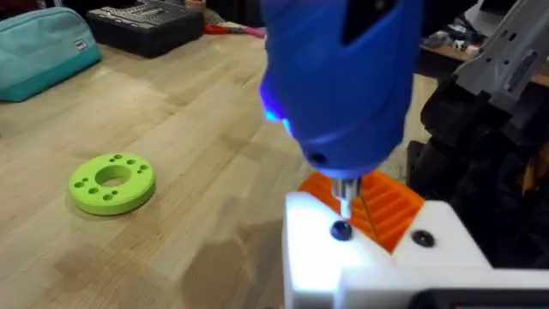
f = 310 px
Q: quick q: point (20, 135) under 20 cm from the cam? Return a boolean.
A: false
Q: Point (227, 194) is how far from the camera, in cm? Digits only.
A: 39.3
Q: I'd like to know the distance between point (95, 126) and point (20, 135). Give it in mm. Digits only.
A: 90
